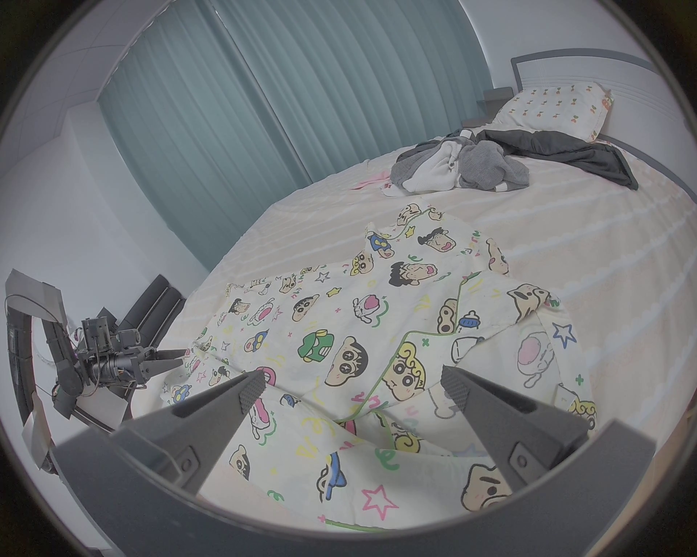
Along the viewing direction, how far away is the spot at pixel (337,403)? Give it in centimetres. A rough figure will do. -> 15 cm
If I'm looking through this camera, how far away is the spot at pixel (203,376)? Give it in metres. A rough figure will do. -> 0.24 m
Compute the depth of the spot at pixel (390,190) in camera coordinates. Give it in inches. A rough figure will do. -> 19 in
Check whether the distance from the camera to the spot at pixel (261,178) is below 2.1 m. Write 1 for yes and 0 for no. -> 1
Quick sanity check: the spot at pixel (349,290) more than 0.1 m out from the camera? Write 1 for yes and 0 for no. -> 1
